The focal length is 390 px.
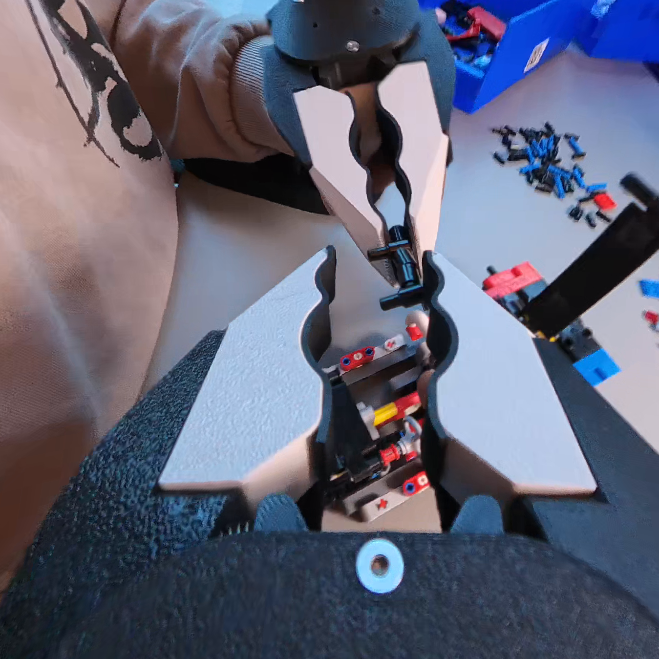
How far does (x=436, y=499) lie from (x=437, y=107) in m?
0.21

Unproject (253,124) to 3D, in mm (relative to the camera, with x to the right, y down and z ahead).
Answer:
(-53, -152, 284)

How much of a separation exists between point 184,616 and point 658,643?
0.05m

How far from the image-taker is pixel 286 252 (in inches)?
12.46

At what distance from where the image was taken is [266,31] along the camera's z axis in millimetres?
267

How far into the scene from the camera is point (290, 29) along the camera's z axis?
7.06 inches

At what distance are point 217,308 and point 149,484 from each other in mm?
233

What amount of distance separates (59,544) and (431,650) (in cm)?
5.2

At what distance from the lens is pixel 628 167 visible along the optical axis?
36.9 centimetres

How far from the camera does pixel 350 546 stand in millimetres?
55

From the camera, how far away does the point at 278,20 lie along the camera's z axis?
18.2cm

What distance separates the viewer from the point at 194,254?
316 millimetres

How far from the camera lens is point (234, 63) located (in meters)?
0.27

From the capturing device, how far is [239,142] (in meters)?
0.31

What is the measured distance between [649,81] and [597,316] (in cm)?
43.9

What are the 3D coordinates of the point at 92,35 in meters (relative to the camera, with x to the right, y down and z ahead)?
(-0.144, -0.183, 0.247)

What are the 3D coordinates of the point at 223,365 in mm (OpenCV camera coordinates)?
(-22, 7, 90)
